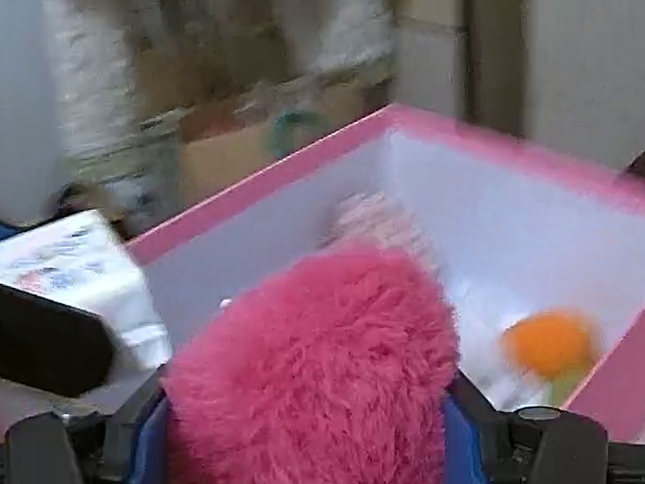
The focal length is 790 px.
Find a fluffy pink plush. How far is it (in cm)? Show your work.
Position in the image: (305, 399)
Edge pixels: (167, 395), (442, 395)
Span in the image = 442 − 167 = 275 px
Real span ≈ 4.5 cm
Distance from the camera = focal length × real span / span in the image = 790 × 4.5 / 275 = 12.9 cm
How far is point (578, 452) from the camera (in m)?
0.09
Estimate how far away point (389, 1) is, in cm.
132.4
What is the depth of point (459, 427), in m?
0.11
